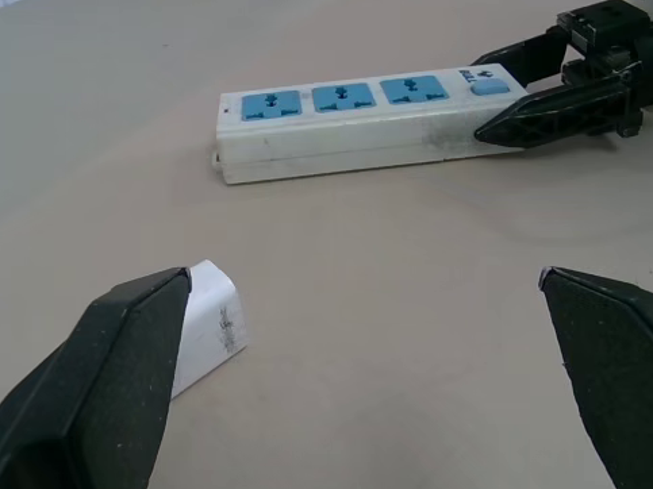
- Would you say the charger at pixel 207,334 sits under 50 centimeters away from the camera?
a) Yes
b) No
- a
- Is pixel 110,405 or pixel 569,73 the nearer one?
a) pixel 569,73
b) pixel 110,405
- b
- depth check: pixel 633,129 vs pixel 559,300, which is farther
a) pixel 559,300
b) pixel 633,129
- b
- Which is at less depth: pixel 490,226 or pixel 307,172?
a) pixel 490,226
b) pixel 307,172
- a
- Estimate depth: pixel 284,415.
a) 25.6 centimeters
b) 18.3 centimeters
- b
- How far off is the charger at pixel 207,334 from pixel 110,405?
a) 24.8 centimeters
b) 12.7 centimeters
- b
